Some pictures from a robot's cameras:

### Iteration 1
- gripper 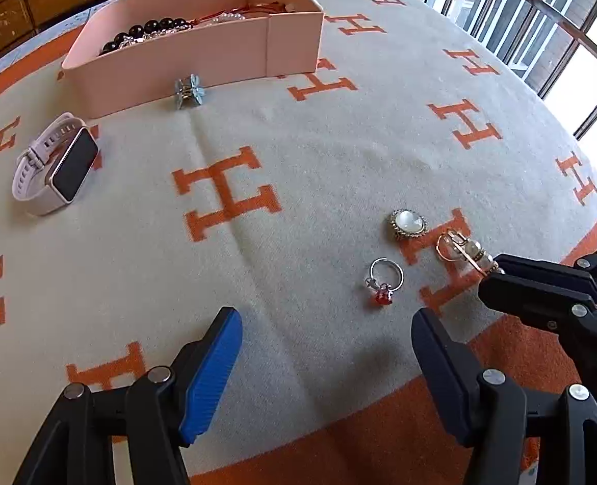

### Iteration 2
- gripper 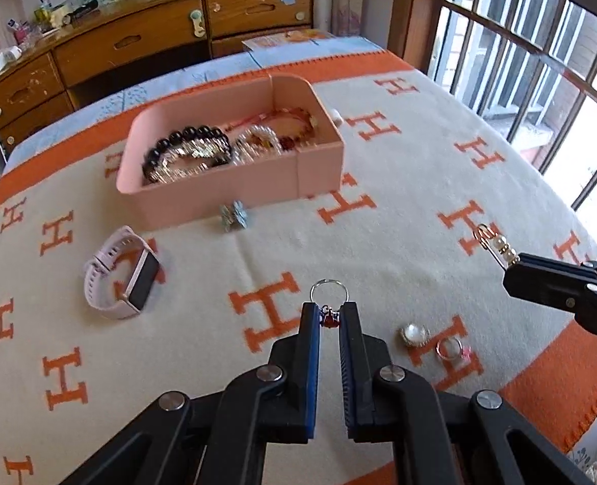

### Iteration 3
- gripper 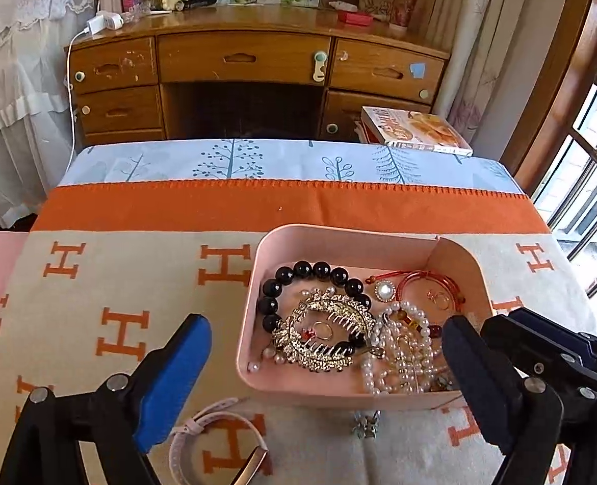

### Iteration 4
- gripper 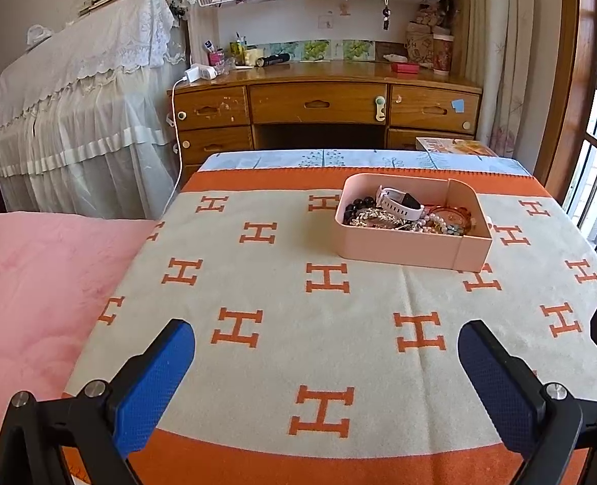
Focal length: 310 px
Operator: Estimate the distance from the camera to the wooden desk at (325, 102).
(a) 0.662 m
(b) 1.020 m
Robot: b
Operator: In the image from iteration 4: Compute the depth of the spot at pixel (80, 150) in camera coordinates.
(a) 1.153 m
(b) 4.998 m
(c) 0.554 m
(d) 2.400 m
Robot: a
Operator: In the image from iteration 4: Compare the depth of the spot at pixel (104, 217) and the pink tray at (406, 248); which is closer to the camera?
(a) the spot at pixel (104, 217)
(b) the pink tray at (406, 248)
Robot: b
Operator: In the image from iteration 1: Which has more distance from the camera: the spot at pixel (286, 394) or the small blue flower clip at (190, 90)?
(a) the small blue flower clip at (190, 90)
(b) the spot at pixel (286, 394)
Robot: a
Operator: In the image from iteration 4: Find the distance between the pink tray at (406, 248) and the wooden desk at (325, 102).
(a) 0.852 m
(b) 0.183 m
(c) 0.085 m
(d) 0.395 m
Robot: a
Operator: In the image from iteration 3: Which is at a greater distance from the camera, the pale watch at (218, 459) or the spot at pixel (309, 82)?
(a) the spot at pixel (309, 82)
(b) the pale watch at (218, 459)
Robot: a
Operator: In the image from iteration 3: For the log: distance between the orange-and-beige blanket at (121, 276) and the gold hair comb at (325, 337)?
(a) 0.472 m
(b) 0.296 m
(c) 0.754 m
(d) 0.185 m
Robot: d
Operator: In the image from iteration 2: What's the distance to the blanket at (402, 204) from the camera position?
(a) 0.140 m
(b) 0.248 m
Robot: b
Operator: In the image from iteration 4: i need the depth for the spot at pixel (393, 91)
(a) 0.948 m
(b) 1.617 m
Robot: a
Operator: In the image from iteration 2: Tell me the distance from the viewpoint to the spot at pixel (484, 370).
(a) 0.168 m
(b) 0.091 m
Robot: a
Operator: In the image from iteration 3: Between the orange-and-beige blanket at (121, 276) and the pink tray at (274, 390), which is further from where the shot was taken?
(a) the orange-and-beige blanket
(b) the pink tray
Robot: a
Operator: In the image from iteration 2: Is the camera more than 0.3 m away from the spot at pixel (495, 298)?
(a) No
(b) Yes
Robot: a
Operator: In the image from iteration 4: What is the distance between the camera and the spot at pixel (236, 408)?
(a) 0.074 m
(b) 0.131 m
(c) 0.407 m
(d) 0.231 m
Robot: d
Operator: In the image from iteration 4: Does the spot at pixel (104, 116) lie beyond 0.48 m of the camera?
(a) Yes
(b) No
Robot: a
